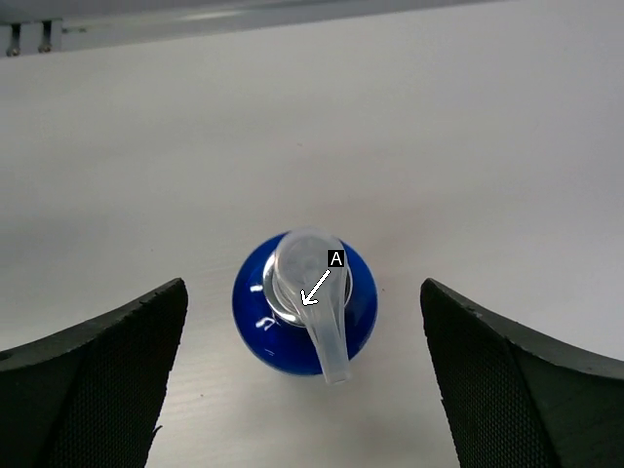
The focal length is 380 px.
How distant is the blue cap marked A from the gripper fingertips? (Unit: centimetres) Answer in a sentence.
I estimate 4.8 centimeters.

